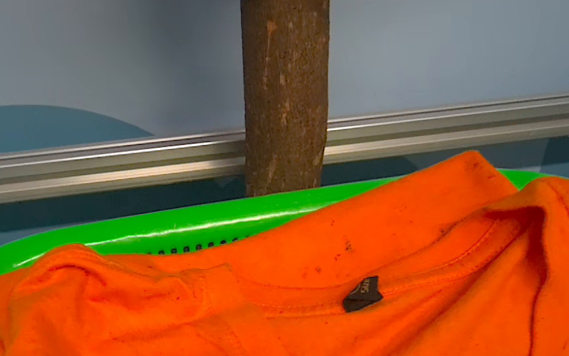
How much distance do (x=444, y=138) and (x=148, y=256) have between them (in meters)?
0.31

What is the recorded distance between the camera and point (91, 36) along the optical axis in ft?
1.20

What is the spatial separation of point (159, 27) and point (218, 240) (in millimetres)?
206

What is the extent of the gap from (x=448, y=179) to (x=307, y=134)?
7.9cm

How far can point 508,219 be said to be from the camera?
9.13 inches

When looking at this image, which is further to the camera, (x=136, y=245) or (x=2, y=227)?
(x=2, y=227)

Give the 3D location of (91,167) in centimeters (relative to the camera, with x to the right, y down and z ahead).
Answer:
(-16.1, -0.7, 36.0)

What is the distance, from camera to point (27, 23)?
0.35 m

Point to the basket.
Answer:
(58, 241)

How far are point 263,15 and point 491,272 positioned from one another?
0.16 meters

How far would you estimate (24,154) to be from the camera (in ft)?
1.17

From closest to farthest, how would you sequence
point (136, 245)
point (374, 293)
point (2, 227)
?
point (374, 293), point (136, 245), point (2, 227)

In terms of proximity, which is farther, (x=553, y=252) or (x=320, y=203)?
(x=320, y=203)

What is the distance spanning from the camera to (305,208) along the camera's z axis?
26.0 centimetres

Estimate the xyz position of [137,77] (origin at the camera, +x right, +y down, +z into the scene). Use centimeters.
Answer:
(-12.7, -7.8, 38.8)

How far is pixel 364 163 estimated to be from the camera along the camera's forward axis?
1.495 ft

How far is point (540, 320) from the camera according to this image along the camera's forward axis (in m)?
0.20

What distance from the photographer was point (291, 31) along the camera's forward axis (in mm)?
256
